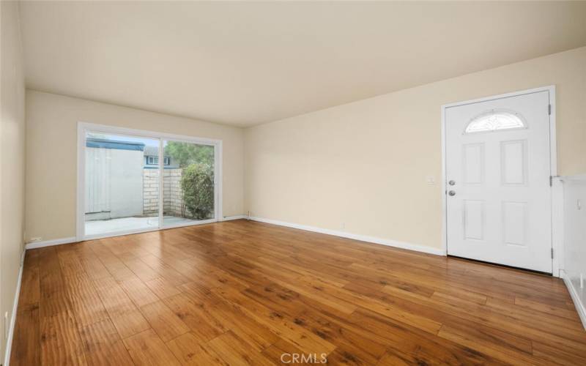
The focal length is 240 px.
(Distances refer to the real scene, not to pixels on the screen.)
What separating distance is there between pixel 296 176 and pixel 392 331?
13.2 feet

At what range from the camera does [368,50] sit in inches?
106

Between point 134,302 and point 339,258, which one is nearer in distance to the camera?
point 134,302

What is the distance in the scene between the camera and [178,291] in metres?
2.35

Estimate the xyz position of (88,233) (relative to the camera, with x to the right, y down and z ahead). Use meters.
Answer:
(-3.77, 0.94, 4.38)

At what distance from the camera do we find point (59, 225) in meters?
4.05

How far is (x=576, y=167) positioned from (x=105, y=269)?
18.4ft

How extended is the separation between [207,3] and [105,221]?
14.9 feet

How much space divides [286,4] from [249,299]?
2.63 metres

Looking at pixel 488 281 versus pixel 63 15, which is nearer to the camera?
pixel 63 15

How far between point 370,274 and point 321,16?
2.75 meters

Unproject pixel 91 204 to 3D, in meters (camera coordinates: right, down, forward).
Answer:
(-3.77, 0.40, 4.43)

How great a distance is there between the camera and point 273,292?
7.68ft

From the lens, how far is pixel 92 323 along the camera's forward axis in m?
1.85

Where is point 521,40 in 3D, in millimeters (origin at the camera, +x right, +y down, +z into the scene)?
(2411, -1501, 2494)

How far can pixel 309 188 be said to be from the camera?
5.23 metres

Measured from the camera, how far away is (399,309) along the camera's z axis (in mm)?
2037

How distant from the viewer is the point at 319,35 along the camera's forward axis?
2.44m

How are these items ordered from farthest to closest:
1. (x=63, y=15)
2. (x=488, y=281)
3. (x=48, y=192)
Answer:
1. (x=48, y=192)
2. (x=488, y=281)
3. (x=63, y=15)

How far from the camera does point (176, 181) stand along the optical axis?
5504 millimetres

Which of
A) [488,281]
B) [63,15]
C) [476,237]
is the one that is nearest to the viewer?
[63,15]

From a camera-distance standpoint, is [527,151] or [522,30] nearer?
[522,30]

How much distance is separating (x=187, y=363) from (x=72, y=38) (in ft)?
10.6
